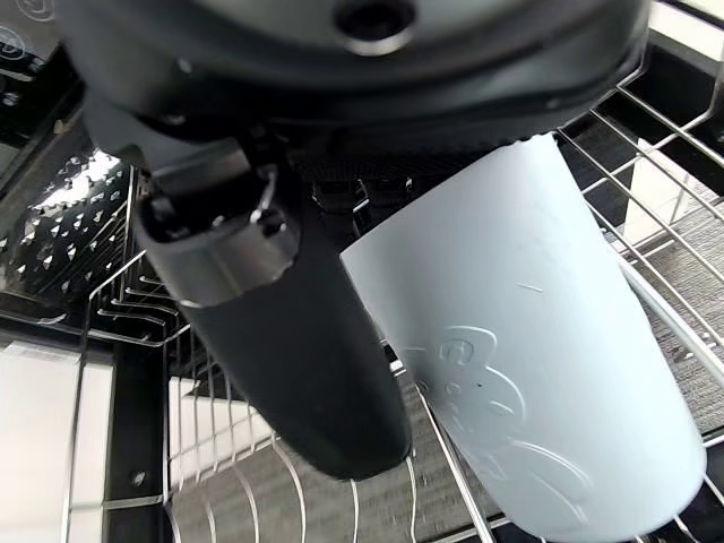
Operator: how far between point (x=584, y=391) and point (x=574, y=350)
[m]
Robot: 0.011 meters.
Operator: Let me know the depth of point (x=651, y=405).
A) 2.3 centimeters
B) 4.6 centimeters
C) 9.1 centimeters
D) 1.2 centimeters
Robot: C) 9.1 centimeters
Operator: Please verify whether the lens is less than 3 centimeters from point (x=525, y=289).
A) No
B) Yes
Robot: A) No
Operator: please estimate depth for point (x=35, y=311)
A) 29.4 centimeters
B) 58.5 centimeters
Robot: A) 29.4 centimeters
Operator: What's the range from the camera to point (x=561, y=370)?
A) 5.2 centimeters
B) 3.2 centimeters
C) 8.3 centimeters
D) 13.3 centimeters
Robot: C) 8.3 centimeters
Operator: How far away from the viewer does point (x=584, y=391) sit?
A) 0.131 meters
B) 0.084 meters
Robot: B) 0.084 meters
